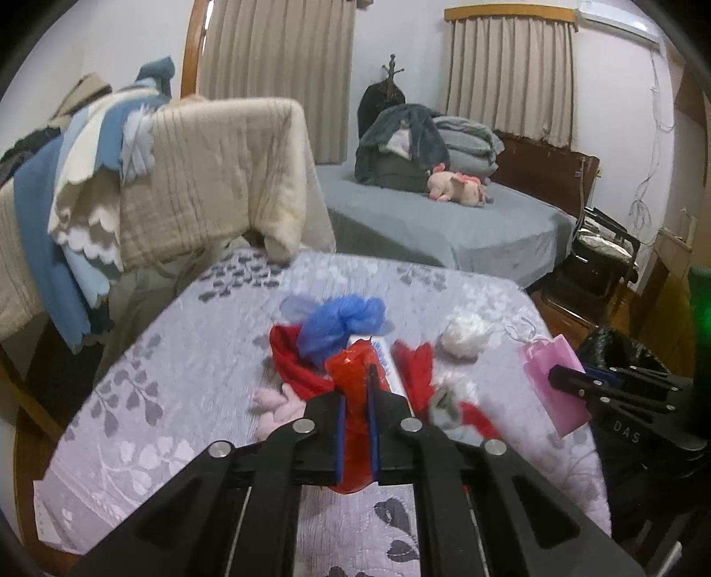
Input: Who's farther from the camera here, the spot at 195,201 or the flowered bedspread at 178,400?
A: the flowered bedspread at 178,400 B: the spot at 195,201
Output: B
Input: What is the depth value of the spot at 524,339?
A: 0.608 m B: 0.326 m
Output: B
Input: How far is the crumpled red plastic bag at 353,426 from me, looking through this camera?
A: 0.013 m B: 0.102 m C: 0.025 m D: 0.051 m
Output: B
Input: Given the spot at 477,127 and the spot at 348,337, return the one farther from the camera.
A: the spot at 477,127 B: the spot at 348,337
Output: A
